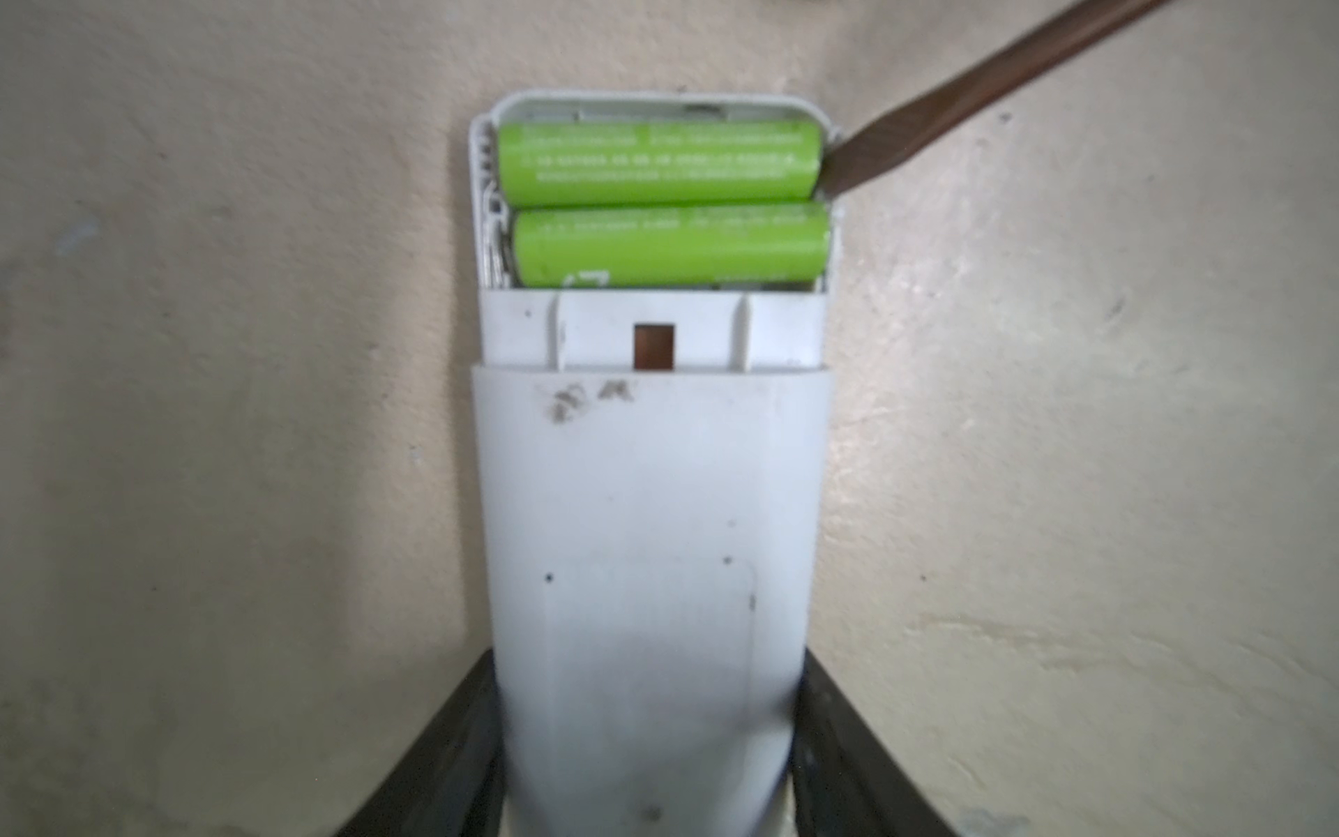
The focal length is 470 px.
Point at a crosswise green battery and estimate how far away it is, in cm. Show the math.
Location: (750, 242)
Edges: (513, 251), (830, 240)
Size in pixels = √((830 − 513)² + (251 − 240)²) = 317 px
Real size ≈ 4.3 cm
Depth = focal length × real size ÷ size in pixels = 470 × 4.3 ÷ 317 = 6.4 cm
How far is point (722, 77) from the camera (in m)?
0.067
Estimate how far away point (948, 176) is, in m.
0.073
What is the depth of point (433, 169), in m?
0.069
